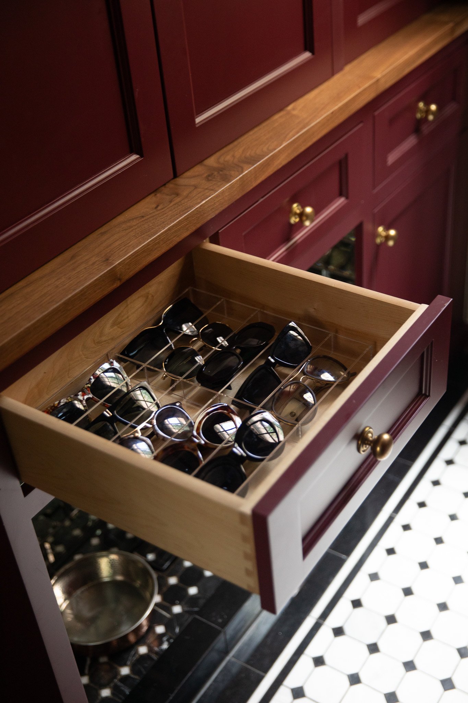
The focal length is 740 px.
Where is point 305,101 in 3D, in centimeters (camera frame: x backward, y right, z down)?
(-149, 14, -50)

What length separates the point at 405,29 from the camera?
1.77 meters

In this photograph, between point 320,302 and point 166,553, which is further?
point 166,553

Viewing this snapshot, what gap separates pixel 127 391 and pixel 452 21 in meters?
1.30

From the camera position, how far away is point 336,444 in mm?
880

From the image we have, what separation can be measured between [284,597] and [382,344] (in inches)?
16.1

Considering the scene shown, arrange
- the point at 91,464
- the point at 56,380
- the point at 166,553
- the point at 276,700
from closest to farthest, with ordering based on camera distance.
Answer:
the point at 91,464
the point at 56,380
the point at 276,700
the point at 166,553

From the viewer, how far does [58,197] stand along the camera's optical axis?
1.08m

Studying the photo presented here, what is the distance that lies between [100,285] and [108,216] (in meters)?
0.16

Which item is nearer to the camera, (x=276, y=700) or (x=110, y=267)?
(x=110, y=267)

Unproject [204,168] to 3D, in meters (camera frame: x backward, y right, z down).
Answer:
(-1.29, -0.05, -0.32)

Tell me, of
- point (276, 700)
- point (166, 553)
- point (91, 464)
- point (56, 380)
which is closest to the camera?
point (91, 464)

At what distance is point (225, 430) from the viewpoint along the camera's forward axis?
1019 mm

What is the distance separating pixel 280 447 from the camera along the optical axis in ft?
3.20

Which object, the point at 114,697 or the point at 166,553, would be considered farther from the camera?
the point at 166,553

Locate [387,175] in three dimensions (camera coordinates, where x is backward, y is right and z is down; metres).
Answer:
(-1.72, 0.36, -0.41)

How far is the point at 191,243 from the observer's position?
4.01 feet

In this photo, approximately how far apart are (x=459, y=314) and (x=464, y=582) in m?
0.88

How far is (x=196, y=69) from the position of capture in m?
1.25

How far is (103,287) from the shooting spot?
3.47 feet

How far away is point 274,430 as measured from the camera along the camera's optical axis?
99 cm

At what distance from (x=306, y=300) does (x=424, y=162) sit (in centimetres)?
88

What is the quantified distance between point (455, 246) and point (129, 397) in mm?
1436
